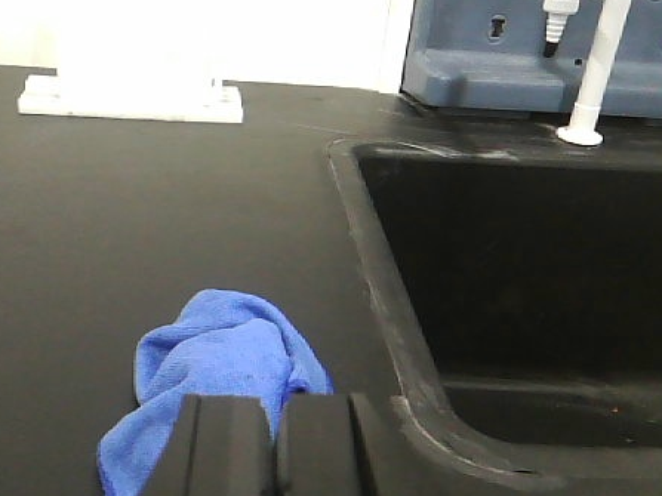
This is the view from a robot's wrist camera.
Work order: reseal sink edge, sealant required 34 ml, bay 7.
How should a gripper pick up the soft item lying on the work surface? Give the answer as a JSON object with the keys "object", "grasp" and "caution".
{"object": "cloth", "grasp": "pinch a raised fold from above and lift slowly", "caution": "avoid pressing the fingertips hard into the benchtop"}
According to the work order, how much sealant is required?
The work order calls for 34 ml of sealant.
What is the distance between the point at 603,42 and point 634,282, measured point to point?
251 mm
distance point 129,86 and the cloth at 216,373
509 mm
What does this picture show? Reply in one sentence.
A crumpled blue cloth lies on a black benchtop beside a dark sink basin, with a white upright pipe and a blue-grey panel behind the basin and dark gripper fingers at the bottom edge.
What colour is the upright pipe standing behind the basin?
White
